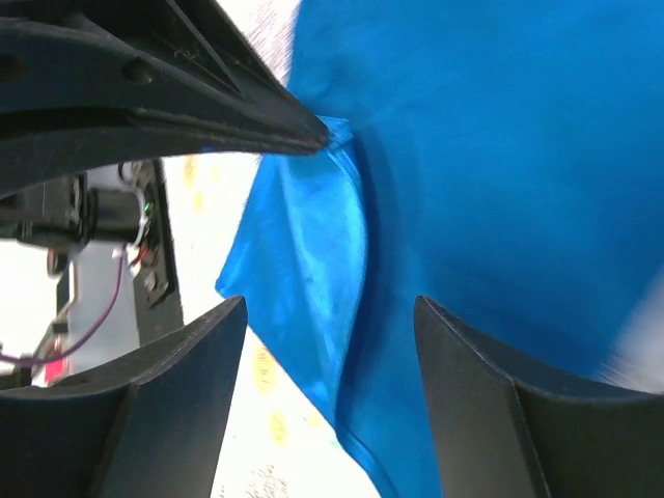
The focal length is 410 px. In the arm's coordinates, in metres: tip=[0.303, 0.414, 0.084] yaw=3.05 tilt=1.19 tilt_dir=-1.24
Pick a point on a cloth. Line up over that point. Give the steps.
Cloth: at (494, 186)
Where the gripper would land: (426, 306)
Error right in the image ~ 0.037 m
Error up in the image ~ 0.051 m
Image right, in the arm's axes = (cos(yaw), sin(yaw)) = (cos(3.05), sin(3.05)) = (-0.996, 0.091)
Image up, in the arm's axes = (-sin(yaw), cos(yaw)) = (-0.091, -0.996)
Move = error right * image right + error up * image up = 0.037 * (-0.996, 0.091) + 0.051 * (-0.091, -0.996) = (-0.041, -0.047) m
Target = tip + move = (0.303, 0.414) + (-0.041, -0.047) = (0.262, 0.367) m
Length of the move = sqrt((-0.041)**2 + (-0.047)**2) = 0.062 m
Lined up before the move (within 0.02 m)? 0.062 >= 0.02, so no
